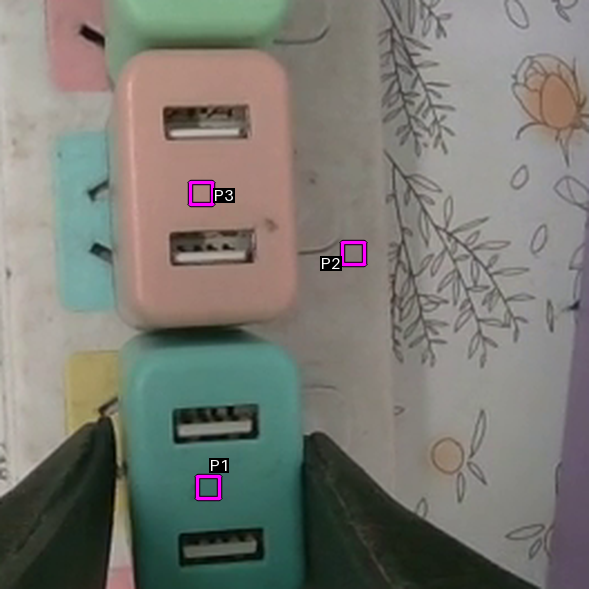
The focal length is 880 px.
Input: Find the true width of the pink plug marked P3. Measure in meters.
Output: 0.026 metres
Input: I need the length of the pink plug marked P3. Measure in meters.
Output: 0.039 metres
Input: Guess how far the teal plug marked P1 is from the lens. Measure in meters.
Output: 0.125 metres
